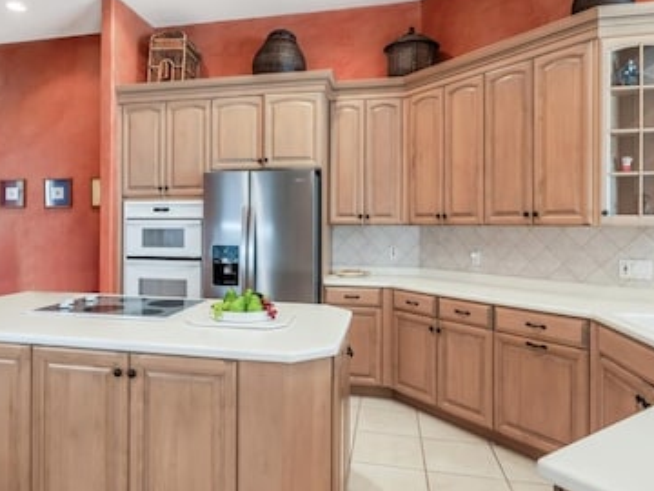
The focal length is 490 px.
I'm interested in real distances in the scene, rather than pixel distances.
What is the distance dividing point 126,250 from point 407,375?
2372 mm

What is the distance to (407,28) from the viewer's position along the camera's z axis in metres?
4.17

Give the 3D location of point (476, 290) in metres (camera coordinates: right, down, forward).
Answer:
(0.98, 0.29, 3.42)

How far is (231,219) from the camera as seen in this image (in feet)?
11.9

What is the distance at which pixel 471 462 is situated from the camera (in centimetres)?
289

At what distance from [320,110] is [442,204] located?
115 cm

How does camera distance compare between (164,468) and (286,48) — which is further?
(286,48)

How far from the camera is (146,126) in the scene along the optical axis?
3863 mm

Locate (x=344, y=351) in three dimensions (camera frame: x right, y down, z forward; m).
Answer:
(0.06, 0.43, 2.04)

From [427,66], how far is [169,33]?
219 centimetres

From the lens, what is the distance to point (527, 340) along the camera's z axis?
2908mm

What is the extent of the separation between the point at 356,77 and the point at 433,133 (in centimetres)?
99

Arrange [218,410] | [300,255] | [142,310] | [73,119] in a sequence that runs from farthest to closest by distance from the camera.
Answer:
[73,119]
[300,255]
[142,310]
[218,410]

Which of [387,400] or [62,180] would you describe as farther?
[62,180]

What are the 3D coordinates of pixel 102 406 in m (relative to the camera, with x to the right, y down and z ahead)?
(-0.83, 0.59, 1.75)

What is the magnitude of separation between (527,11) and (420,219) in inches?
62.6

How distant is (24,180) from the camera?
15.4ft

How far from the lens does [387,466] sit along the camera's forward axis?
9.18ft

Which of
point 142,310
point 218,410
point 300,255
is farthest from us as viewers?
point 300,255

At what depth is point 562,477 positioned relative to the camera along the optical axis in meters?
0.85

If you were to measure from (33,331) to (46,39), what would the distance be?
13.4 ft

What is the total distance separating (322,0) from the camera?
406 cm
